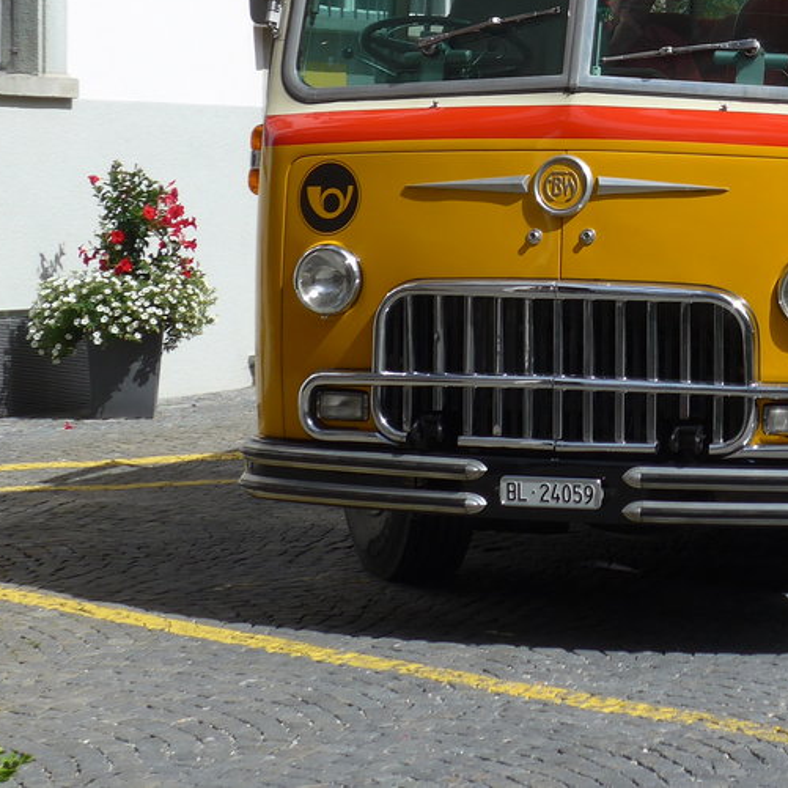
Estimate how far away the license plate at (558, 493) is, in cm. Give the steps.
Edges: (499, 491), (603, 495)
Real span ≈ 29.8 cm
Span in pixels = √((603 - 499)² + (495 - 491)²) = 104 px
Focal length ≈ 3590 px
Distance from the camera = focal length · real span / span in pixels = 3590 · 29.8 / 104 = 1028.7 cm
